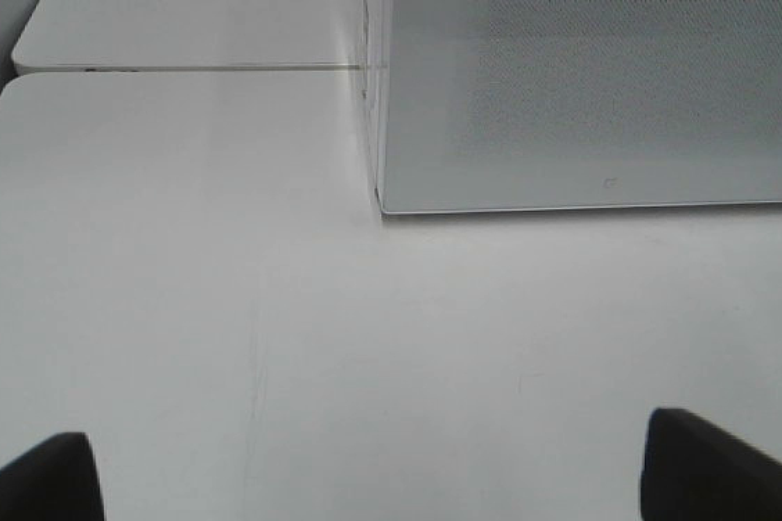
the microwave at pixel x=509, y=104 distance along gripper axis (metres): 0.386
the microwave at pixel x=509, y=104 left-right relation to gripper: right
